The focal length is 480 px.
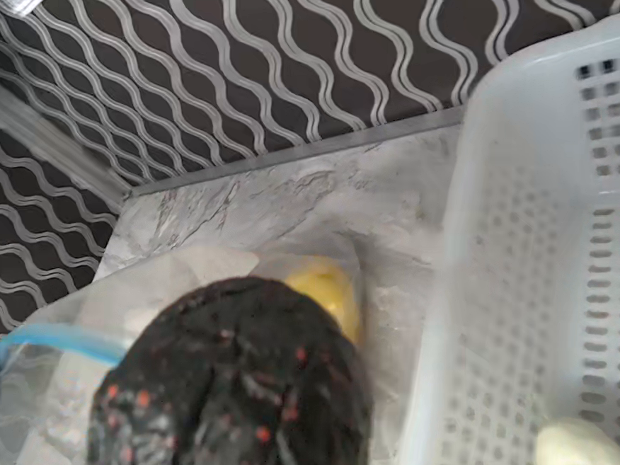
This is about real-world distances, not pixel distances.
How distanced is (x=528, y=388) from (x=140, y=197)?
23.57 inches

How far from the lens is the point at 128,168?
75.8 cm

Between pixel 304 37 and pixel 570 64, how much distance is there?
0.243m

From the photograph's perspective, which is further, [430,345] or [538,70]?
[538,70]

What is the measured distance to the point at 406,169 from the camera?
1.514 ft

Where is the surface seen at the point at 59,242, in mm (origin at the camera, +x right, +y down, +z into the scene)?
(-413, 15, 719)

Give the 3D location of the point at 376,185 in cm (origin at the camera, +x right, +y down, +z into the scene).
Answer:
(5.7, -4.2, 47.2)

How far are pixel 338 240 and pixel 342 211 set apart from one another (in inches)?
1.30

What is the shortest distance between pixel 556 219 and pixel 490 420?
0.458ft

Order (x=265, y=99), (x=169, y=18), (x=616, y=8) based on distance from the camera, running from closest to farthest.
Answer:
(x=616, y=8) < (x=169, y=18) < (x=265, y=99)

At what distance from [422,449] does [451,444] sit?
0.74 inches

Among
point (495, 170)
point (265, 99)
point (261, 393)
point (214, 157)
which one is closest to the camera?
point (261, 393)

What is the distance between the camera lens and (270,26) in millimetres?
469

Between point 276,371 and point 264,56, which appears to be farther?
point 264,56

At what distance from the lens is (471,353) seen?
0.873ft

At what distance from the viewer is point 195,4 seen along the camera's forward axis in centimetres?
46.5

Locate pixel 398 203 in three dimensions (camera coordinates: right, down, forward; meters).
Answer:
(0.073, -0.024, 0.447)

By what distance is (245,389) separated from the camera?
63 millimetres

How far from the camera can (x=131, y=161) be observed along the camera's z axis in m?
0.732

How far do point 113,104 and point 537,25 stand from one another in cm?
49.3

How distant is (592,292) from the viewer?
1.082 ft

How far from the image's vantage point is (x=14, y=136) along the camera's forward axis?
2.201 feet

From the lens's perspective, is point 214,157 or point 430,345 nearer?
point 430,345
